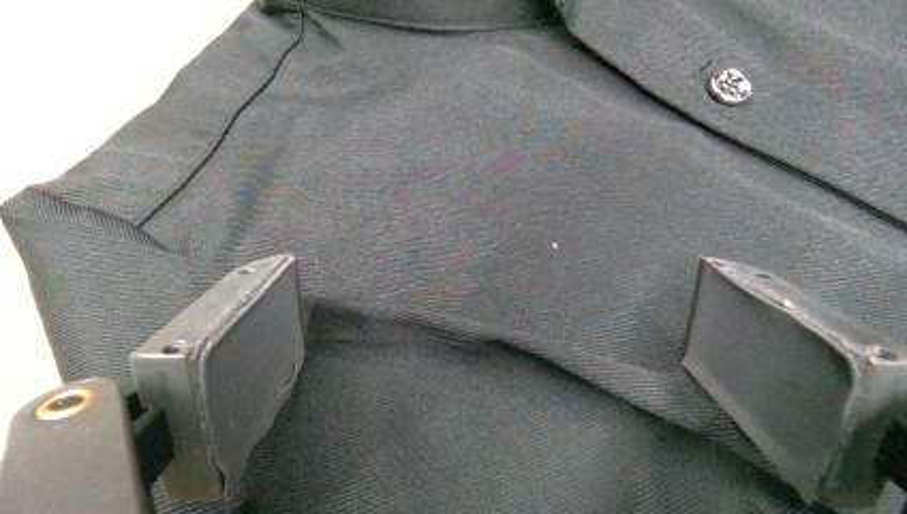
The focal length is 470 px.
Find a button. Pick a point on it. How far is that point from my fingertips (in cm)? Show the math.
Where the fingertips would meet: at (492, 288), depth ≈ 11.4 cm
Button: at (732, 86), depth ≈ 13.1 cm
Ahead = object depth - fingertip depth = 13.1 - 11.4 = 1.7 cm
Right of the fingertips ≈ 7.0 cm
Down from the fingertips ≈ -5.6 cm
Straight-line distance = sqrt(ahead^2 + right^2 + down^2) = sqrt(1.7^2 + 7.0^2 + (-5.6)^2) = 9.1 cm
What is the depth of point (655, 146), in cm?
12.2
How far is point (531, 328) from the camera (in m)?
0.093
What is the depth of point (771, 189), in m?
0.115
